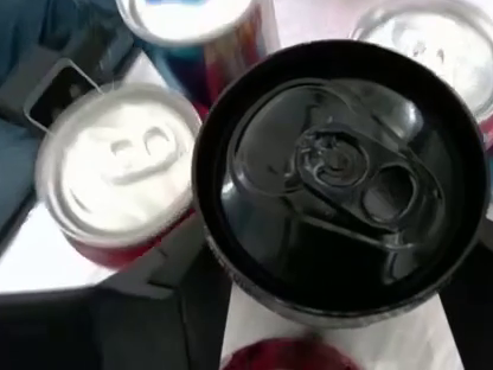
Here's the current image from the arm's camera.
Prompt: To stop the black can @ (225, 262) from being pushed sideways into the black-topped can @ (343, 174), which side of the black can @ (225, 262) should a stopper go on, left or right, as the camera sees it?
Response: Right

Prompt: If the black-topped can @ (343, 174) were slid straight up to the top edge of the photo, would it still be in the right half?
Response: Yes

